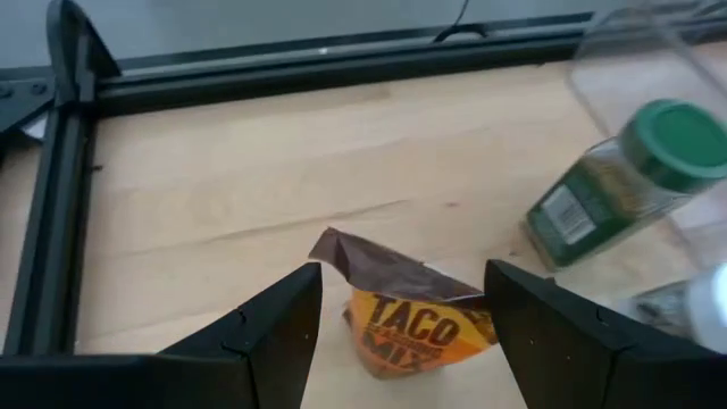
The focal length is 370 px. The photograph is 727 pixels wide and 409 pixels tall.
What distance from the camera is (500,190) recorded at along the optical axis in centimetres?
26.7

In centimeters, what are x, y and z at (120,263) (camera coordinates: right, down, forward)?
(-14.4, 3.2, 21.4)

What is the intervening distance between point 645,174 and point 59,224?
11.82 inches

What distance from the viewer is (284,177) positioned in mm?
253

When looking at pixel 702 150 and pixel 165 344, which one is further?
pixel 165 344

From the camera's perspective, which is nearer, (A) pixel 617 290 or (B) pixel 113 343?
(B) pixel 113 343

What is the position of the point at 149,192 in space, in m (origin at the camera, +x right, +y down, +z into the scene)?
(-0.141, -0.010, 0.237)

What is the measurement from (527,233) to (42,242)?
0.293 meters

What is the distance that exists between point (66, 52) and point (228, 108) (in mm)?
107

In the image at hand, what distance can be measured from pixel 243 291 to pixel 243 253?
0.93 inches

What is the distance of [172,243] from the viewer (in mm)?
223

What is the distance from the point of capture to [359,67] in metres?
0.294

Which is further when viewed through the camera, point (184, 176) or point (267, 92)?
point (267, 92)

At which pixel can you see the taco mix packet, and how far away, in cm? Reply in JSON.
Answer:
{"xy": [415, 312], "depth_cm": 10.4}

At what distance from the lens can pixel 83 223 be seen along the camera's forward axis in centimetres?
22.0

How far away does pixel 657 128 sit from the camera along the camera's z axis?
157mm

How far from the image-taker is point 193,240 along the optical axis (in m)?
0.225

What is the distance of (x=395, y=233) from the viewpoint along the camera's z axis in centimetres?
24.1
